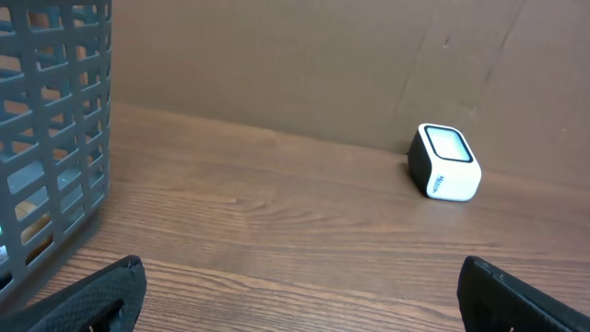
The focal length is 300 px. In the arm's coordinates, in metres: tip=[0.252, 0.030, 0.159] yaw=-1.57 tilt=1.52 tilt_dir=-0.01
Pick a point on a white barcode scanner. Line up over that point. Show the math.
White barcode scanner: pixel (445, 170)
Where the gripper would land: below the picture
Offset right in the picture ≈ 0.261 m
Offset up in the picture ≈ 0.345 m
Picture right, in the arm's axes = (cos(yaw), sin(yaw)) = (cos(-1.57), sin(-1.57)) = (0.001, -1.000)
Picture up, in the arm's axes = (-sin(yaw), cos(yaw)) = (1.000, 0.001)
Move = offset right * picture right + offset up * picture up = 0.261 * (0.001, -1.000) + 0.345 * (1.000, 0.001) = (0.345, -0.261) m
Target = tip + move = (0.252, 0.030) + (0.345, -0.261) = (0.597, -0.231) m
Length of the move = sqrt(0.345^2 + (-0.261)^2) = 0.433 m
Lined up already (within 0.02 m)? 0.433 >= 0.02, so no
